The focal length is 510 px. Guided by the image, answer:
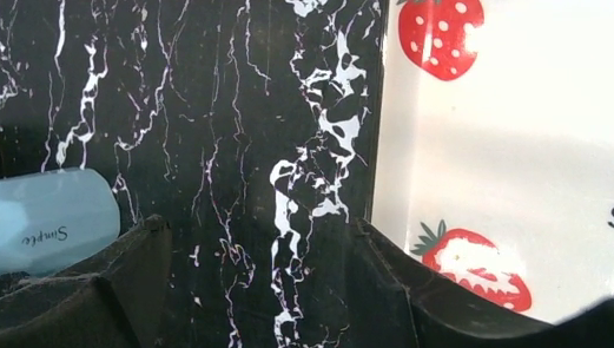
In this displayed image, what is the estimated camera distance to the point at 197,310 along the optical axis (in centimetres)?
38.4

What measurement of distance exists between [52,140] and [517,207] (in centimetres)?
37.2

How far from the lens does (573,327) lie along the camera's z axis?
3.9cm

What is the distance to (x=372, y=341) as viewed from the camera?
0.099 meters

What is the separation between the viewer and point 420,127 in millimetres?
294

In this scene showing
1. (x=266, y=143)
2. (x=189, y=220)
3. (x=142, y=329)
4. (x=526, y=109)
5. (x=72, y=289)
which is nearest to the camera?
(x=72, y=289)

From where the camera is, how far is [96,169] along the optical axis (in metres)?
0.415

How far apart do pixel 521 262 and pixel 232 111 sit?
0.202 m

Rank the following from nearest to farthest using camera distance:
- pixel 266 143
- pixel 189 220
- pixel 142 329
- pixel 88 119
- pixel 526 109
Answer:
1. pixel 142 329
2. pixel 526 109
3. pixel 266 143
4. pixel 189 220
5. pixel 88 119

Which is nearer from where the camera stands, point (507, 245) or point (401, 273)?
point (401, 273)

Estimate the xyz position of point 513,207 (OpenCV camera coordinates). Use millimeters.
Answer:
(110, 17, 278)

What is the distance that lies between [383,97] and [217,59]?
126 mm

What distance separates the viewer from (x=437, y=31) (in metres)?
0.284

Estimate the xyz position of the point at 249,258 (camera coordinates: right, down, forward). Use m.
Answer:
(-0.041, 0.060, 0.359)

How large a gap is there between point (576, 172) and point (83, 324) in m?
0.253

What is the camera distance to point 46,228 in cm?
34.9

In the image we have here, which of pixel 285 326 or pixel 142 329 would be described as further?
pixel 285 326

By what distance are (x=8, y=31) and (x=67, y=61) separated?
0.269 feet

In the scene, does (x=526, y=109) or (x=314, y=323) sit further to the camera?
(x=314, y=323)

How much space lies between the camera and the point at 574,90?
0.260 m

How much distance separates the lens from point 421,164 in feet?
0.971

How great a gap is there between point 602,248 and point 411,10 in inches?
6.20

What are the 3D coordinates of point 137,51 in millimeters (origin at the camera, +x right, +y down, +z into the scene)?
(-130, -94, 382)
